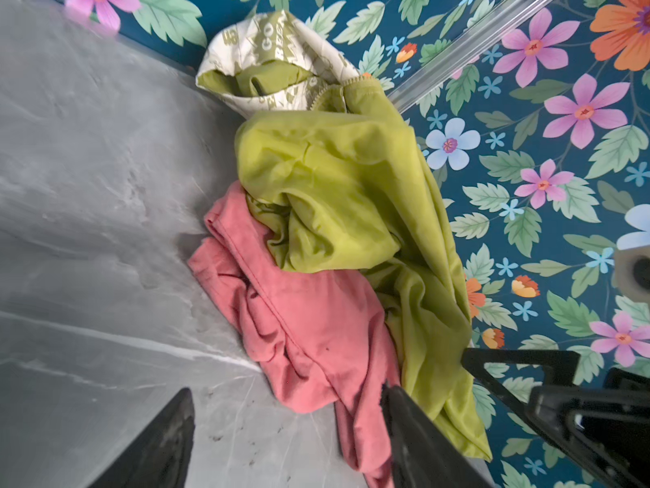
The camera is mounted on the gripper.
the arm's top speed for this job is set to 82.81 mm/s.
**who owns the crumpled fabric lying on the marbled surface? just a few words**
can't tell from a photo

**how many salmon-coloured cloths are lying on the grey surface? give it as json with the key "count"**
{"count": 1}

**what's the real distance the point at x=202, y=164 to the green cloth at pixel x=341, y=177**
about 11.9 cm

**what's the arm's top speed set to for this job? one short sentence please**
the arm's top speed is set to 82.81 mm/s.

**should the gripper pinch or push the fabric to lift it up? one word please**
pinch

